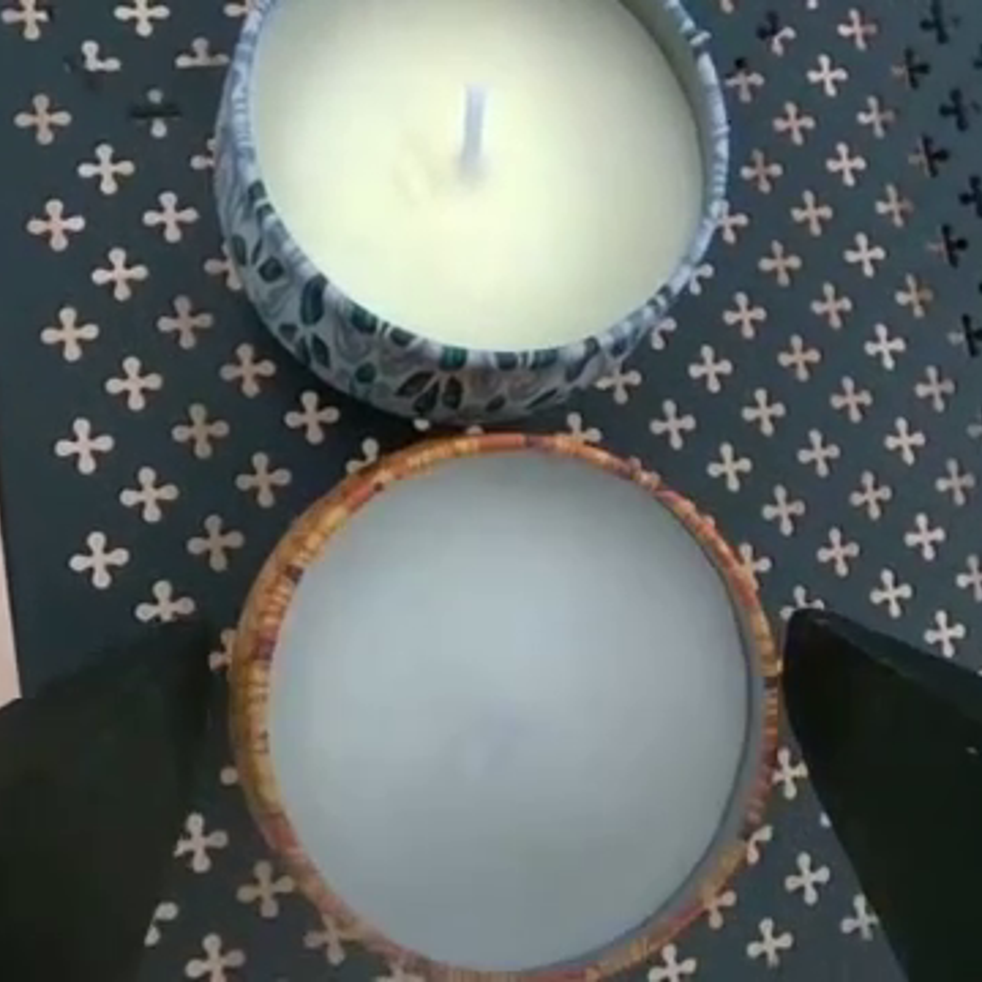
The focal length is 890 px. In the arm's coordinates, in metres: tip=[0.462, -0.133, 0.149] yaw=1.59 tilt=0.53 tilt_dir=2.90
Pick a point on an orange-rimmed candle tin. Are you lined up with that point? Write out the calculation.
Orange-rimmed candle tin: at (495, 713)
Where the gripper would land: (504, 646)
Gap right in the image ~ -0.003 m
Gap up in the image ~ -0.007 m
Image right, in the arm's axes = (cos(yaw), sin(yaw)) = (cos(1.59), sin(1.59)) = (-0.019, 1.000)
Image up, in the arm's axes = (-sin(yaw), cos(yaw)) = (-1.000, -0.019)
Move = gap right * image right + gap up * image up = -0.003 * (-0.019, 1.000) + (-0.007) * (-1.000, -0.019) = (0.007, -0.003) m
New position = tip + move = (0.462, -0.133) + (0.007, -0.003) = (0.469, -0.136) m
Length of the move = sqrt(0.007**2 + (-0.003)**2) = 0.008 m
Lined up (within 0.02 m)? 0.008 < 0.02, so yes
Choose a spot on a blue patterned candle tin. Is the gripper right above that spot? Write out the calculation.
Blue patterned candle tin: at (473, 165)
Where the gripper would land: (504, 646)
Gap right in the image ~ -0.006 m
Gap up in the image ~ 0.057 m
Image right, in the arm's axes = (cos(yaw), sin(yaw)) = (cos(1.59), sin(1.59)) = (-0.019, 1.000)
Image up, in the arm's axes = (-sin(yaw), cos(yaw)) = (-1.000, -0.019)
Move = gap right * image right + gap up * image up = -0.006 * (-0.019, 1.000) + 0.057 * (-1.000, -0.019) = (-0.057, -0.007) m
New position = tip + move = (0.462, -0.133) + (-0.057, -0.007) = (0.405, -0.140) m
Length of the move = sqrt((-0.057)**2 + (-0.007)**2) = 0.057 m
Lined up (within 0.02 m)? 0.057 >= 0.02, so no
